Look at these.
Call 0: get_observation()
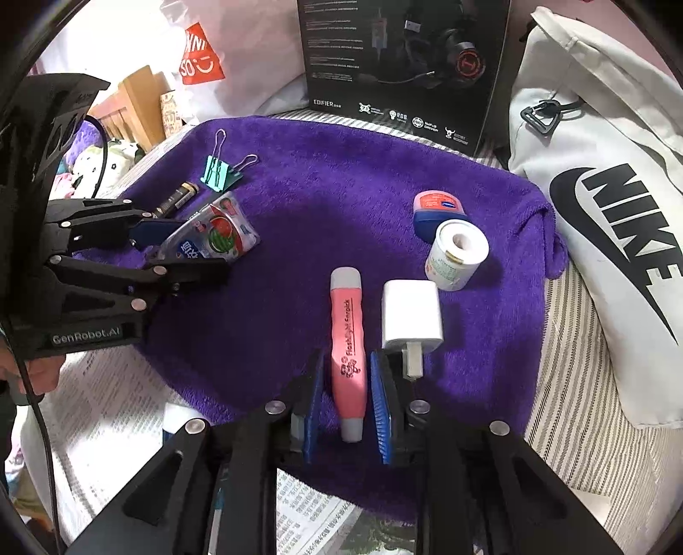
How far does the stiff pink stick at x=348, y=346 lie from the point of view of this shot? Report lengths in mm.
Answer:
121mm
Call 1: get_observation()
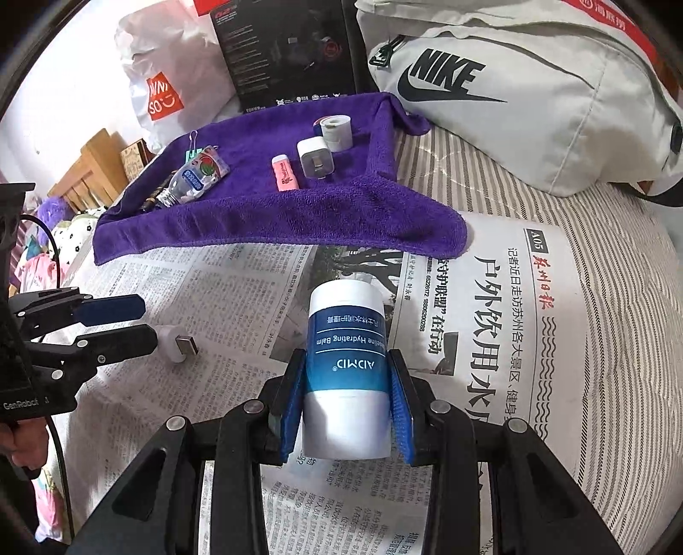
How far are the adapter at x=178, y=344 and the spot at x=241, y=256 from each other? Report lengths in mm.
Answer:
79mm
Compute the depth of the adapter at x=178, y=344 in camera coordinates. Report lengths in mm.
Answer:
136mm
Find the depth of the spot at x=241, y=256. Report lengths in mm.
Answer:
181mm
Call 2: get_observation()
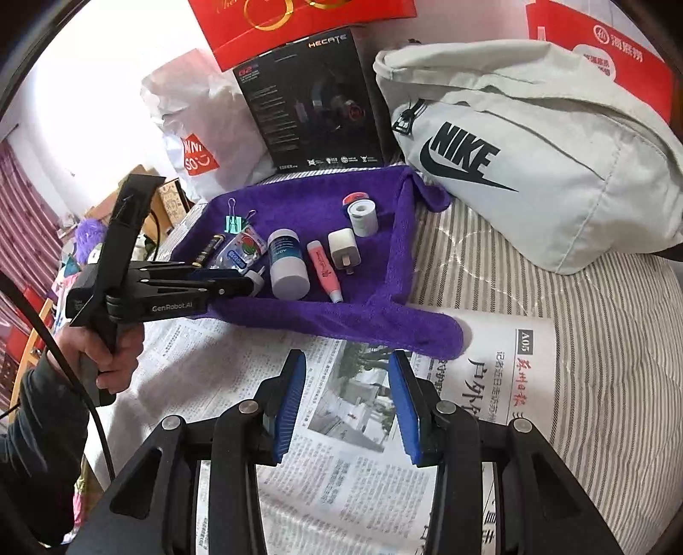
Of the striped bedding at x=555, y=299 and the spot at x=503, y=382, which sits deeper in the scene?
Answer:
the striped bedding at x=555, y=299
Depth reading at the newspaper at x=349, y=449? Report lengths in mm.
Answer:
164mm
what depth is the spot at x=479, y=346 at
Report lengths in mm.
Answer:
178mm
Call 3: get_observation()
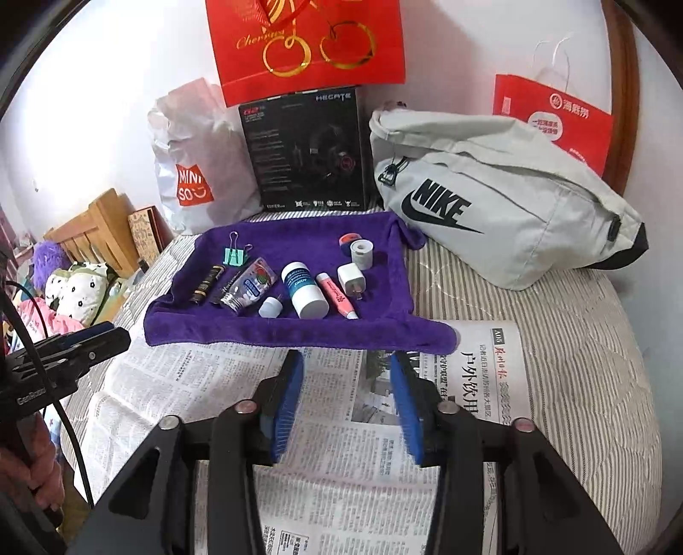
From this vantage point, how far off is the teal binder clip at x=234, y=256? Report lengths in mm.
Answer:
391mm
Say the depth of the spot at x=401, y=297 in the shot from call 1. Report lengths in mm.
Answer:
145mm
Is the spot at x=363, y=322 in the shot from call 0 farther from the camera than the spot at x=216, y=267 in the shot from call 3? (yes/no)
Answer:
no
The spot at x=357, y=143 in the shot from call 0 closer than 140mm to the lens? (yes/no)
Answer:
no
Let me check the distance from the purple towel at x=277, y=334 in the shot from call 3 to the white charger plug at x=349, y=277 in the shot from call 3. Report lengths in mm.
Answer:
107mm
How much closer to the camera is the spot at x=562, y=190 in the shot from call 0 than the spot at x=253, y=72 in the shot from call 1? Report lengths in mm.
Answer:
161mm
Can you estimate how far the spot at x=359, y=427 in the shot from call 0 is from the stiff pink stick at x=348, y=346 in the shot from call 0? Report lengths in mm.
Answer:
38mm
